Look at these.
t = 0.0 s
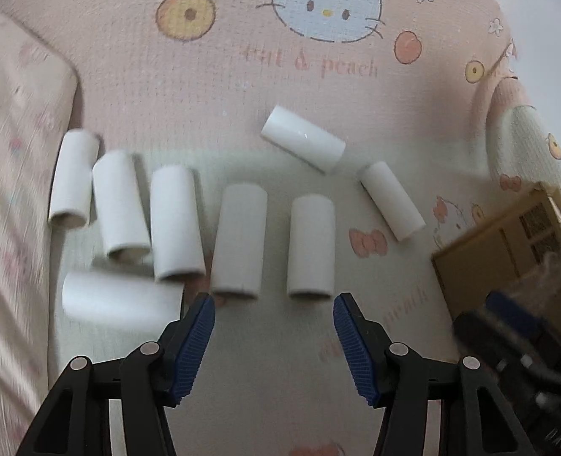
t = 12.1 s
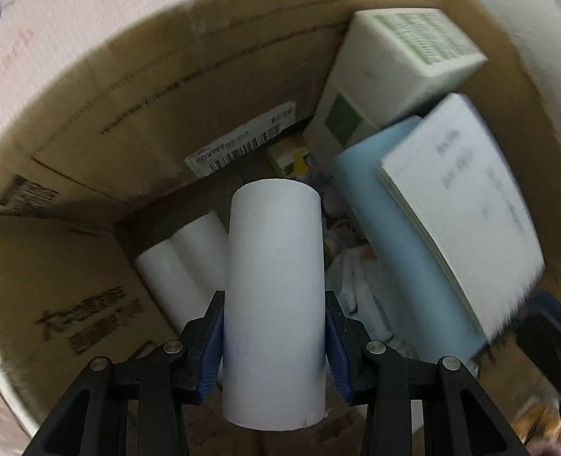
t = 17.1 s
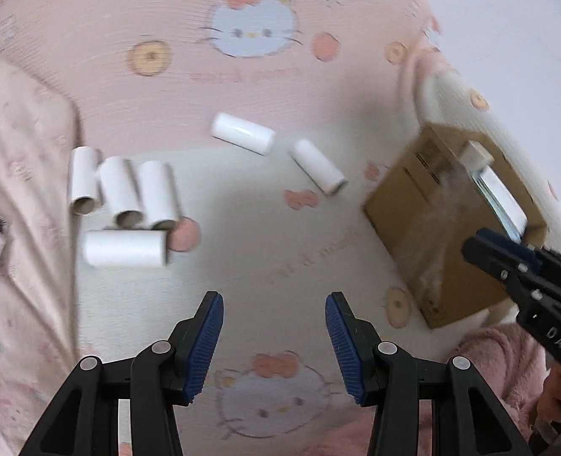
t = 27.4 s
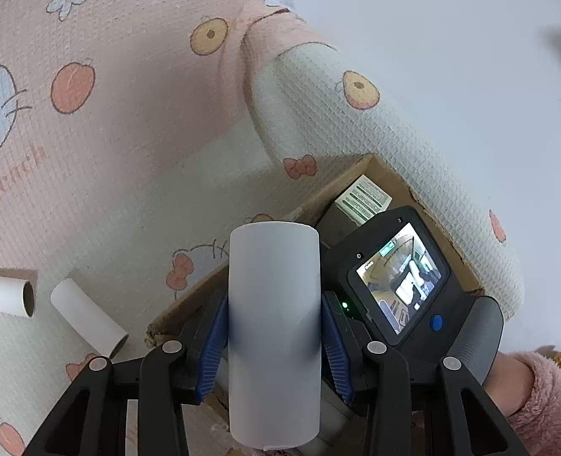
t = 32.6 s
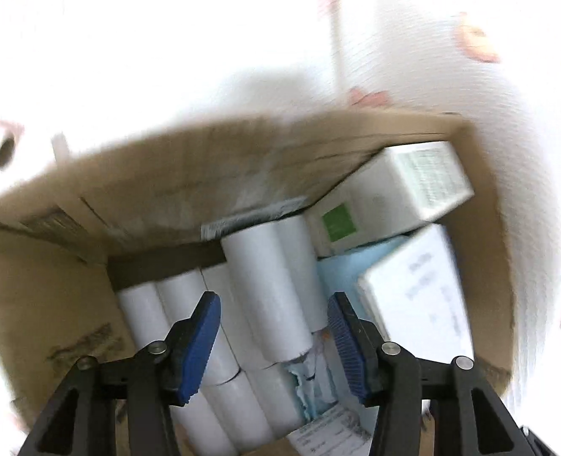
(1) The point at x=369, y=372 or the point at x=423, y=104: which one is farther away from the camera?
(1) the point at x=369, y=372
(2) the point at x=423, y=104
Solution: 2
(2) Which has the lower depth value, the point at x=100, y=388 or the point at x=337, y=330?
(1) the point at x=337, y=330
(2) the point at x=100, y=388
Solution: 2
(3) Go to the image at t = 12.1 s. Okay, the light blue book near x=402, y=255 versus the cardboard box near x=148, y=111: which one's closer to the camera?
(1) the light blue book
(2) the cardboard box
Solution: 2
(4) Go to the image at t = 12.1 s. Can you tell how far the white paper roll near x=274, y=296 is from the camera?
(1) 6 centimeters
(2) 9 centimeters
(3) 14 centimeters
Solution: 2
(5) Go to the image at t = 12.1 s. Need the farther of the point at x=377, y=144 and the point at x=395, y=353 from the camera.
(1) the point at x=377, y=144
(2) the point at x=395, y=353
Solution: 1
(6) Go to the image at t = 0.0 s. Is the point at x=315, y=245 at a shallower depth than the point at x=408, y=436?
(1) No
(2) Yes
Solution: 1
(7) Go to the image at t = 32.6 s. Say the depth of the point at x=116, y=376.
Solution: 6 centimeters.
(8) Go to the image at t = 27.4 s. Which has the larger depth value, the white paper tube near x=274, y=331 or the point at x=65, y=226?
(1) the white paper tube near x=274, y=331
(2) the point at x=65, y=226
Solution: 2
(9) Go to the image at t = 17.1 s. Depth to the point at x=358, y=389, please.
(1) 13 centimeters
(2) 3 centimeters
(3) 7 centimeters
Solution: 3
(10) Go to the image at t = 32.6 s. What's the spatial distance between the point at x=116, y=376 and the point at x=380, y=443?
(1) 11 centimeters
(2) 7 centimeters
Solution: 2
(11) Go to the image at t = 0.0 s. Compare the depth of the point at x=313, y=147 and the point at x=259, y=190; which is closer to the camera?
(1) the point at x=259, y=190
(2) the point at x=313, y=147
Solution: 1
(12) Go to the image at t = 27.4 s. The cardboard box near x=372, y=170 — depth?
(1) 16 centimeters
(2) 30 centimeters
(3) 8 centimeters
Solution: 2
